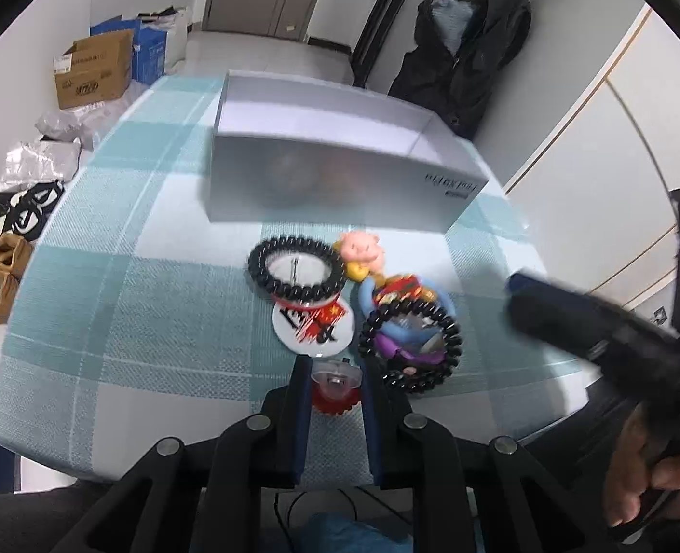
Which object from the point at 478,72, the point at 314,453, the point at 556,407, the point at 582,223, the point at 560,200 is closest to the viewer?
the point at 314,453

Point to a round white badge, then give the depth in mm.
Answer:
(313, 329), 144 mm

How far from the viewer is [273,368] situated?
0.438 feet

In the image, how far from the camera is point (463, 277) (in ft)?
0.71

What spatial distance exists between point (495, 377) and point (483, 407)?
0.084ft

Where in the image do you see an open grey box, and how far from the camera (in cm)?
(340, 158), 15.1 cm

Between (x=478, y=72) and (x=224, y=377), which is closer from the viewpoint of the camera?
(x=224, y=377)

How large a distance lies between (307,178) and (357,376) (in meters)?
0.11

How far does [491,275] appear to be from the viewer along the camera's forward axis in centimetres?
23.0

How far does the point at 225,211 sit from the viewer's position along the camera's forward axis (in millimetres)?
164

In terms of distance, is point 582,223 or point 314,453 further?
point 582,223

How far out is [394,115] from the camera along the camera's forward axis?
0.760ft

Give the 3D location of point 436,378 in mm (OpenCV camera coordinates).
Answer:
(50, 52, 140)

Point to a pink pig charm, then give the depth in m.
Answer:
[361, 249], 0.169 m

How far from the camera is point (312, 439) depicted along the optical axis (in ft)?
0.39

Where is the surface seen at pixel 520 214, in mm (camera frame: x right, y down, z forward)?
(372, -134, 525)

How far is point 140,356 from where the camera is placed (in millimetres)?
112

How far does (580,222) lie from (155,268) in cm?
78.5

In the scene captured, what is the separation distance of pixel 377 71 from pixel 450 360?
148.2cm

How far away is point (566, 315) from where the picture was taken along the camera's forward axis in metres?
0.08

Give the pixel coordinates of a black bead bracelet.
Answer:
[296,273]

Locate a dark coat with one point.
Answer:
(460, 47)
